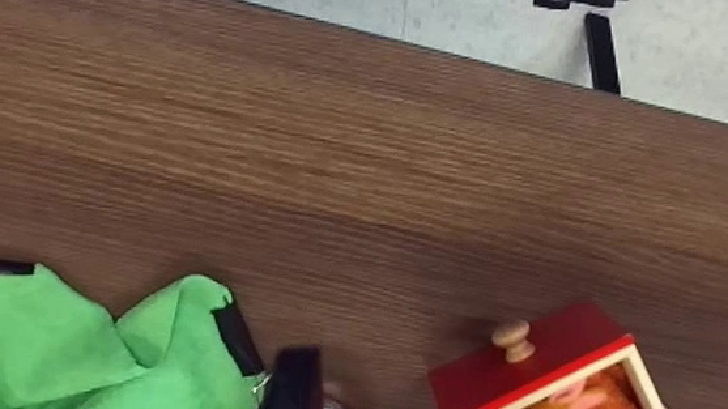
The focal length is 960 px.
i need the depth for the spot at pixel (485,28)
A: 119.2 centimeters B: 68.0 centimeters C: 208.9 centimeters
A: 119.2 centimeters

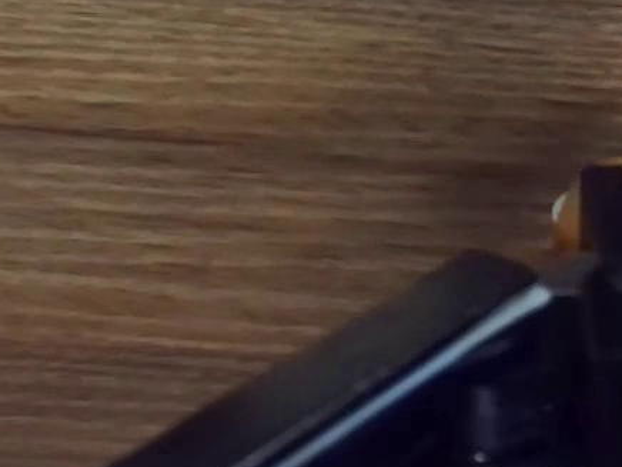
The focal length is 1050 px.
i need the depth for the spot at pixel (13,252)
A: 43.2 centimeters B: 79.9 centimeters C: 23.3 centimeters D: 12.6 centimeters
C: 23.3 centimeters

